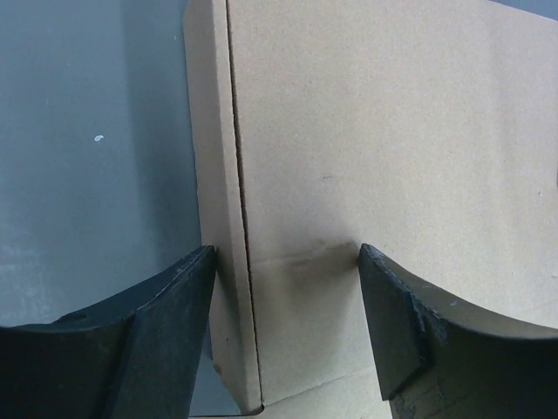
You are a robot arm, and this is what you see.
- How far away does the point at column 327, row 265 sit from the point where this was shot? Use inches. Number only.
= 5.5
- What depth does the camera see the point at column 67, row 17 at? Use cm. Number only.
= 15.4
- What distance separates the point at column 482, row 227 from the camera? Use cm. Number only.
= 18.2
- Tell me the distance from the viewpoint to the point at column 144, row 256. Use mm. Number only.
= 167
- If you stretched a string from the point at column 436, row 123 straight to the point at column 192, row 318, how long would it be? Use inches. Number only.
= 5.6
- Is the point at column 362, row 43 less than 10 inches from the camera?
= Yes.
